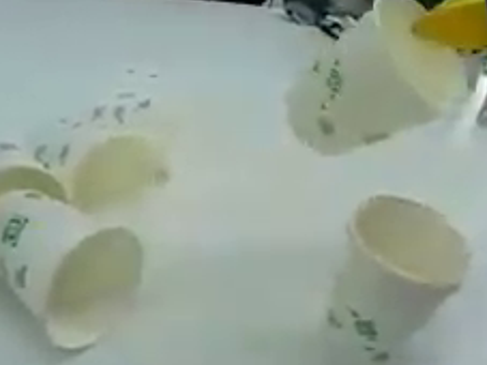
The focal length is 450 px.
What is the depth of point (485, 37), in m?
0.216
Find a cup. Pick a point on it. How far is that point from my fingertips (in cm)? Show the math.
Where the fingertips would meet: pixel (275, 357), depth ≈ 12.4 cm
Cup: pixel (387, 305), depth ≈ 22.1 cm
Forward = object depth - fingertip depth = 22.1 - 12.4 = 9.7 cm
Right of the fingertips ≈ 5.5 cm
Down from the fingertips ≈ 1.2 cm
Total distance = sqrt(forward^2 + right^2 + down^2) = sqrt(9.7^2 + 5.5^2 + 1.2^2) = 11.2 cm
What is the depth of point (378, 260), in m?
0.213
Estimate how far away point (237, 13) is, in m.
1.039
